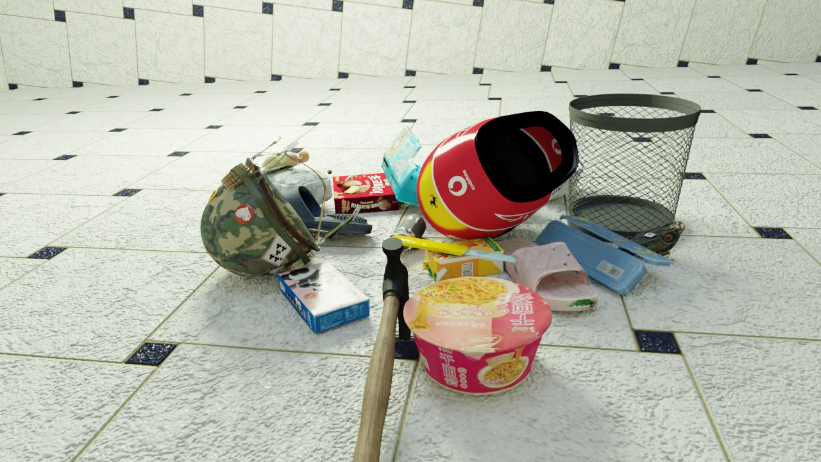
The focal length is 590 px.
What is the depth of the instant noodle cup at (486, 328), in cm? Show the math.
Opposite edges: (404, 320), (551, 320)
Real size ≈ 18.2 cm
Size in pixels = 551 - 404 = 147 px
Distance = focal length · real size / size in pixels = 590 · 18.2 / 147 = 73.0 cm
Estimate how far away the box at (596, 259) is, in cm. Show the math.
Opposite edges: (536, 240), (670, 263)
Real size ≈ 22.2 cm
Size in pixels = √((670 - 536)² + (263 - 240)²) = 136 px
Distance = focal length · real size / size in pixels = 590 · 22.2 / 136 = 96.3 cm
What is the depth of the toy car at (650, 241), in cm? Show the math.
Opposite edges: (618, 233), (683, 222)
Real size ≈ 11.0 cm
Size in pixels = √((683 - 618)² + (233 - 222)²) = 66 px
Distance = focal length · real size / size in pixels = 590 · 11.0 / 66 = 98.3 cm
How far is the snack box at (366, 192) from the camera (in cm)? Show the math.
Opposite edges: (333, 197), (394, 192)
Real size ≈ 13.4 cm
Size in pixels = √((394 - 333)² + (197 - 192)²) = 61 px
Distance = focal length · real size / size in pixels = 590 · 13.4 / 61 = 129.6 cm
